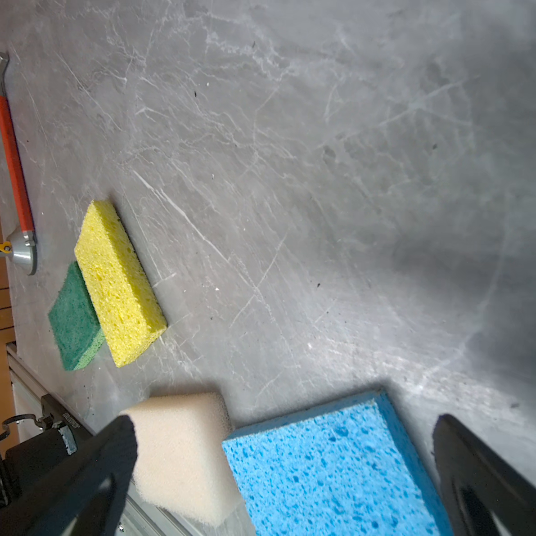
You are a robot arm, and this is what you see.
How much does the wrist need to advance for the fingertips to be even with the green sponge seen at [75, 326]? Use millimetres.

About 187 mm.

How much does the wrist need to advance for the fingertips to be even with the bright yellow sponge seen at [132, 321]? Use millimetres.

About 139 mm.

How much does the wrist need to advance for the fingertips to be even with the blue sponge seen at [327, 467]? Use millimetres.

About 31 mm.

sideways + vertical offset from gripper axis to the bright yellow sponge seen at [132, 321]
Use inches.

5.0 in to the left; 2.6 in down.

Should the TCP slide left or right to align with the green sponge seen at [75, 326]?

Left.

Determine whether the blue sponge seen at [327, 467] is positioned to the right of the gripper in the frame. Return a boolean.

True

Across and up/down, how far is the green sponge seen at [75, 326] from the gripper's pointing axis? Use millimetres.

218 mm to the left; 110 mm down.

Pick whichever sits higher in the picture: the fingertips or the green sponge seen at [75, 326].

The green sponge seen at [75, 326].

